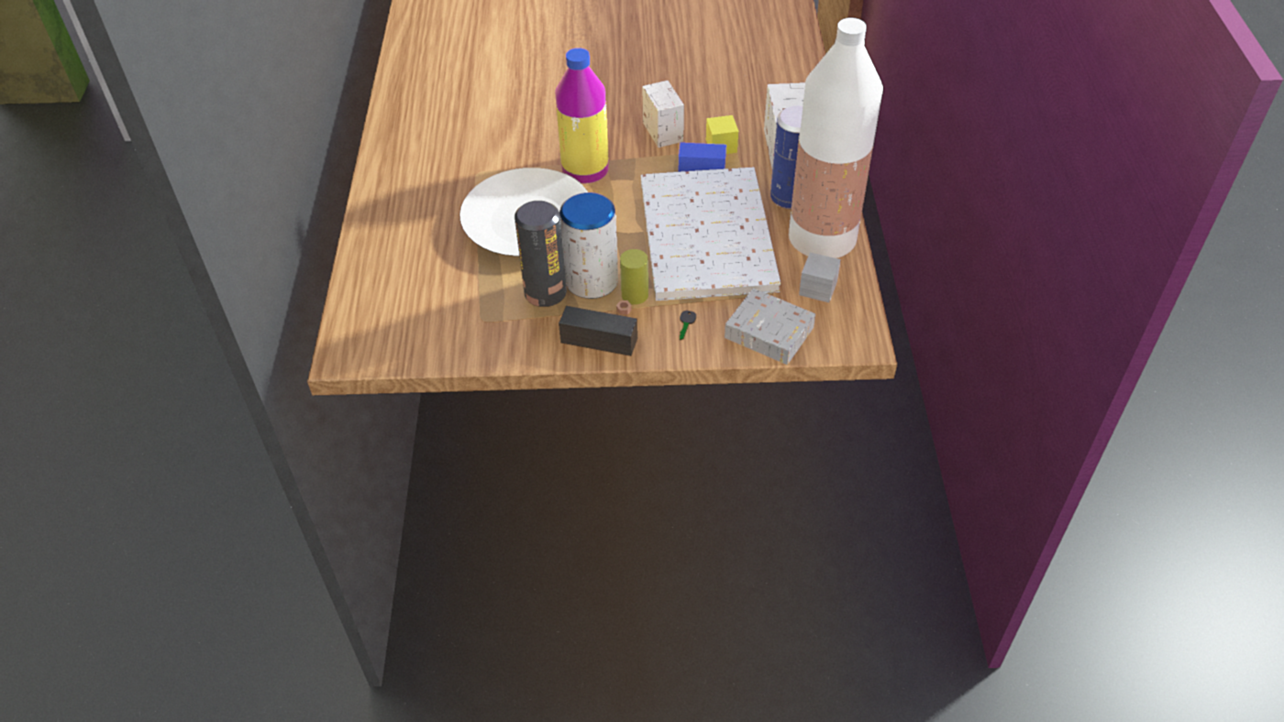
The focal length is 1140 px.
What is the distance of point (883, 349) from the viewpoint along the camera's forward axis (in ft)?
4.450

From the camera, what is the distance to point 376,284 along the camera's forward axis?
1.442 m

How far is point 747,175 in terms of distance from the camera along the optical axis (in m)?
1.547

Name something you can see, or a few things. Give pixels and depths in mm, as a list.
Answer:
- block [598, 331]: 1336 mm

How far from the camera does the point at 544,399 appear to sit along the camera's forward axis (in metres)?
2.322

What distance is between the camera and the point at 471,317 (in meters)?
1.402

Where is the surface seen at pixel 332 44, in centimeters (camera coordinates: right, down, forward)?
(-46.5, -47.6, 171.8)

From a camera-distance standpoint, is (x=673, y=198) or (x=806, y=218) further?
(x=673, y=198)

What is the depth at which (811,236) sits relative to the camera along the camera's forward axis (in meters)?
1.439

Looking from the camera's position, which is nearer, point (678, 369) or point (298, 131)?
point (678, 369)

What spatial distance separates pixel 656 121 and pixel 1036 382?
663 mm

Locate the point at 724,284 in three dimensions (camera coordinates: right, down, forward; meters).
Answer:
(0.101, -0.095, 1.410)

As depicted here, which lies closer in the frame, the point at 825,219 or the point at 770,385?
the point at 825,219

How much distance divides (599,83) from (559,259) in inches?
10.56

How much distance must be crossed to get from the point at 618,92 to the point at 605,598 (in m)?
0.881

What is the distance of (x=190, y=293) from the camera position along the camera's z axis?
8.331 ft

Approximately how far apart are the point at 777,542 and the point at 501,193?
898 millimetres

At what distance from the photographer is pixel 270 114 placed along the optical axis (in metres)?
1.411
